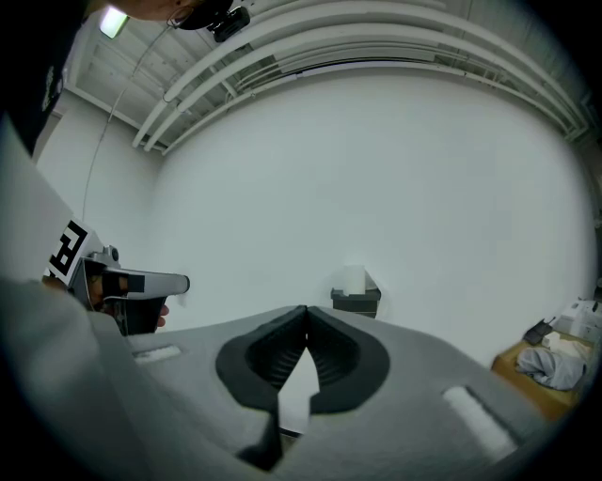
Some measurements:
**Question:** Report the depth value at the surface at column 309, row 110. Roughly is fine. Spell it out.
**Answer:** seventy-two centimetres

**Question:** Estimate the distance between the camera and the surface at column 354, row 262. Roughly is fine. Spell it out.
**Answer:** fifty-three centimetres

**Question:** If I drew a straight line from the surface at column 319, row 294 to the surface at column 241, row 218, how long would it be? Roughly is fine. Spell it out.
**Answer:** fifty-six centimetres

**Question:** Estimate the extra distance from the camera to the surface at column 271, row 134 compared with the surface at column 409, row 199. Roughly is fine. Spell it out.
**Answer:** twenty-nine centimetres

